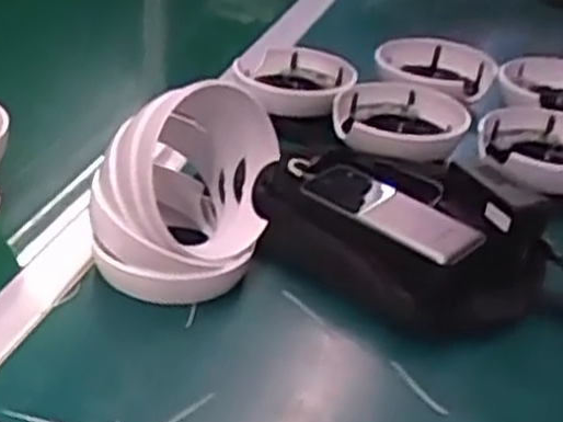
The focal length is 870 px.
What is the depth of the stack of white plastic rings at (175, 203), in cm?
58.7
